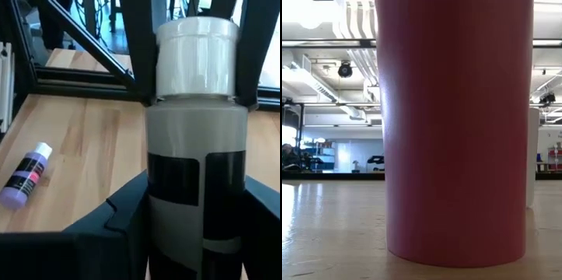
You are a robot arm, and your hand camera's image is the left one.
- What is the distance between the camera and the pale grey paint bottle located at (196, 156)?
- 70 mm.
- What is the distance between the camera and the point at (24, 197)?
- 355 mm.
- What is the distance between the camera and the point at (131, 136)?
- 469 mm.
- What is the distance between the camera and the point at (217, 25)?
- 69 mm.
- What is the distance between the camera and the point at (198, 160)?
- 70 mm.
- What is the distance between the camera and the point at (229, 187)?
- 72 mm.
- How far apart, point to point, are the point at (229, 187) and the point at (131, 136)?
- 399 mm.
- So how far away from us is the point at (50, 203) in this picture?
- 373 mm.
